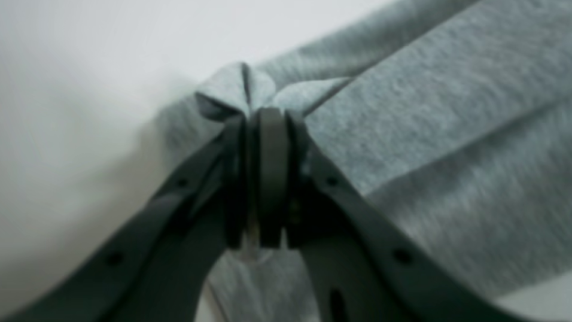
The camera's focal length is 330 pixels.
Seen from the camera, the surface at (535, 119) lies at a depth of 154 mm.
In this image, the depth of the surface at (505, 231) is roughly 154 mm.
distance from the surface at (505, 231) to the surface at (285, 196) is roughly 118 mm
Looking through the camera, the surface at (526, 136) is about 155 mm away.
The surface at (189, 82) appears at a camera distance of 201 mm.
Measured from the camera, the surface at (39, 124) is 216 mm away.
